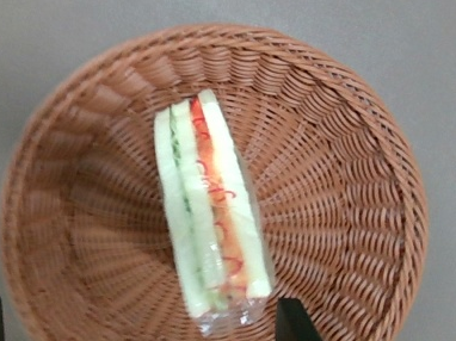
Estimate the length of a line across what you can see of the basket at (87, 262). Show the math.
Real size ≈ 28.9 cm
Opposite edges: (25, 326), (392, 119)
Apparent size = √((392 - 25)² + (326 - 119)²) = 421 px
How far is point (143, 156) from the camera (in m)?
0.35
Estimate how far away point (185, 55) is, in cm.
30.7
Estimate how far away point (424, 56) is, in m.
0.35
